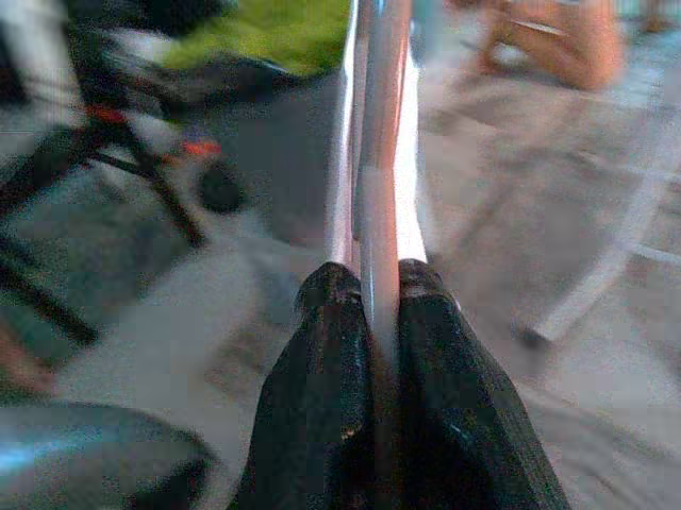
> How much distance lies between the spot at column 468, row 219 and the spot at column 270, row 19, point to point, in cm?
It comes to 70.1 cm.
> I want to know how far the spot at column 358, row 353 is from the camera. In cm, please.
It's about 6.4 cm away.
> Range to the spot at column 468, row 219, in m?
Maybe 1.052 m.
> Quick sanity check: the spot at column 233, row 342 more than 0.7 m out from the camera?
yes
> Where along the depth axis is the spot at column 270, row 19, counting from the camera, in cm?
It's about 51.0 cm away.
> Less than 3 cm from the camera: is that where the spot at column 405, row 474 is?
no
